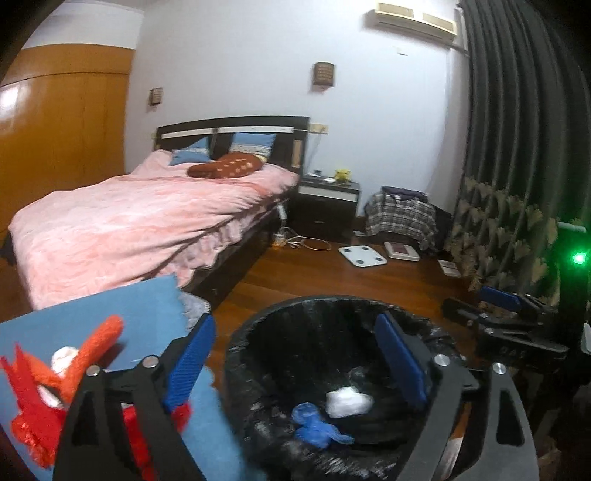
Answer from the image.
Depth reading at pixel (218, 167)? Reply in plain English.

Looks like 1.39m.

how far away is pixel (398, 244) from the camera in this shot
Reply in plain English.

Pixel (398, 244) sits about 1.81m away.

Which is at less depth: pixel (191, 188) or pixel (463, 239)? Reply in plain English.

The nearer one is pixel (191, 188).

